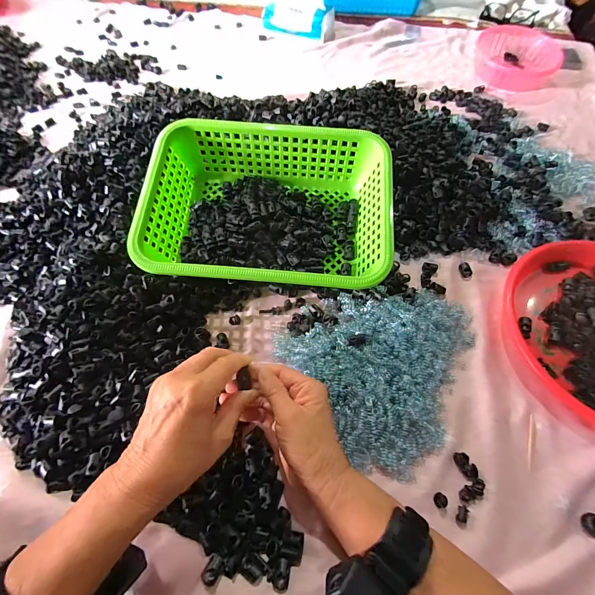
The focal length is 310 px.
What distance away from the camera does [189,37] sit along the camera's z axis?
79.0 centimetres

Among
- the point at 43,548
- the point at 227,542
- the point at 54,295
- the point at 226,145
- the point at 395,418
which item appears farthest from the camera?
the point at 226,145

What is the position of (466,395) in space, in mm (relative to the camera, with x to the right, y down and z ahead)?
(192, 111, 354)

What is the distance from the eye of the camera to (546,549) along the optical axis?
0.955ft

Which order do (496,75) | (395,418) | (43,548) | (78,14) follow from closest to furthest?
(43,548) < (395,418) < (496,75) < (78,14)

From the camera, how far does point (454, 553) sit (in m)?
0.252

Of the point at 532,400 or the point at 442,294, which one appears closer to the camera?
the point at 532,400

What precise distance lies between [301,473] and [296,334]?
0.160 meters

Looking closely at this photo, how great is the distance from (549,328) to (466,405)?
0.505 feet

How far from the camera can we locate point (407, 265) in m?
0.451

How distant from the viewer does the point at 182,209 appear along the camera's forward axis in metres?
0.438

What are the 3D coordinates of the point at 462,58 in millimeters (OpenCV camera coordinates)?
(391, -565, 739)

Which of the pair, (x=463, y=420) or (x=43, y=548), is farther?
(x=463, y=420)

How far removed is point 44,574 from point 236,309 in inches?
11.13

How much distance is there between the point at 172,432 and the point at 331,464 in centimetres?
13.4

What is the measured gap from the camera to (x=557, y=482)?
12.42 inches

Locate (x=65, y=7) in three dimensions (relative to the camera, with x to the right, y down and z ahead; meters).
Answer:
(-0.662, -0.826, 0.890)

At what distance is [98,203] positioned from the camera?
17.65 inches

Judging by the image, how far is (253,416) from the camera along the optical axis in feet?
1.074

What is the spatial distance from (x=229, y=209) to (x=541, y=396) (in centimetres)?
44.7

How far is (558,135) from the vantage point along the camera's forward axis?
58.9 cm

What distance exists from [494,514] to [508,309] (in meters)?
0.226
